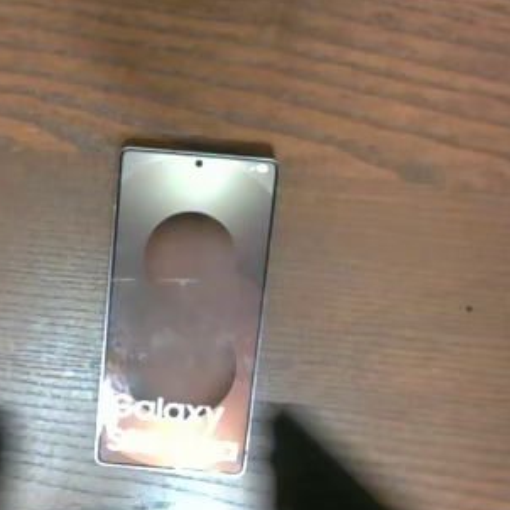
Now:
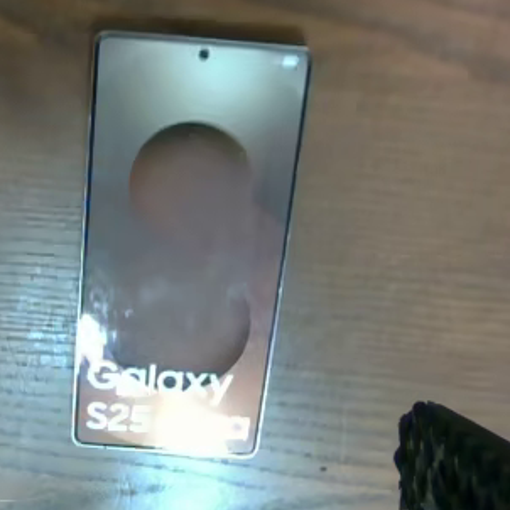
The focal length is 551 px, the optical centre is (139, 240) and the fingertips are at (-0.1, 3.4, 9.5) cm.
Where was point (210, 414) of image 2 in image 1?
[205, 439]
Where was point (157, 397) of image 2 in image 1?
[164, 425]
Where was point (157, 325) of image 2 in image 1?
[164, 366]
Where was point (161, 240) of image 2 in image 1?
[167, 300]
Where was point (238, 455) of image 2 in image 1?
[228, 474]
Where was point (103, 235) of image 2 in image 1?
[124, 295]
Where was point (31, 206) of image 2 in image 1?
[69, 273]
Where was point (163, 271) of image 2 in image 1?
[169, 324]
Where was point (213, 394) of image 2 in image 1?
[208, 423]
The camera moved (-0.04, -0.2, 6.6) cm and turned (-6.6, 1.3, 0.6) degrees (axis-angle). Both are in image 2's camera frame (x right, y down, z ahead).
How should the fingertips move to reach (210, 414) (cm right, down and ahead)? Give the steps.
Same point in image 1: (205, 439)
Lens distortion: small
Without the rotation = (205, 439) rotated by (6.6, -1.3, -0.6) degrees = (192, 369)
Shift in y = 369 - 414 = -45 px
Pixels from centre = 369 - 240 = 129 px
Depth = (focal length * move down - pixels from centre * move ahead) / shift = (551 * (-0.2) - 129 * 6.6) / (-45) = (-110.2 - 851.4) / (-45) = -961.6 / (-45) = 21.4 cm
Right of the camera = (x - centre x) * depth / focal length = (210 - 139) * 21.4 / 551 = 2.8 cm
Down from the camera = (y - centre y) * depth / focal length = (414 - 240) * 21.4 / 551 = 6.8 cm
Offset = (right, down, depth) - fingertips = (2.8, 6.8, 21.4) - (-0.1, 3.4, 9.5) = (2.9, 3.4, 11.9) cm
Between the fingers? no
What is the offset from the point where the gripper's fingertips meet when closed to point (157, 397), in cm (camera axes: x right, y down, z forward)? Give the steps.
Same point in image 1: (164, 425)
Lens distortion: small
Without the rotation = (164, 425) rotated by (6.6, -1.3, -0.6) degrees = (152, 356)
Shift in y = 356 - 397 = -41 px
Pixels from centre = 356 - 240 = 116 px
Depth = (focal length * move down - pixels from centre * move ahead) / shift = (551 * (-0.2) - 116 * 6.6) / (-41) = (-110.2 - 765.6) / (-41) = -875.8 / (-41) = 21.4 cm
Right of the camera = (x - centre x) * depth / focal length = (157 - 139) * 21.4 / 551 = 0.7 cm
Down from the camera = (y - centre y) * depth / focal length = (397 - 240) * 21.4 / 551 = 6.1 cm
Offset = (right, down, depth) - fingertips = (0.7, 6.1, 21.4) - (-0.1, 3.4, 9.5) = (0.8, 2.7, 11.9) cm
Between the fingers? no
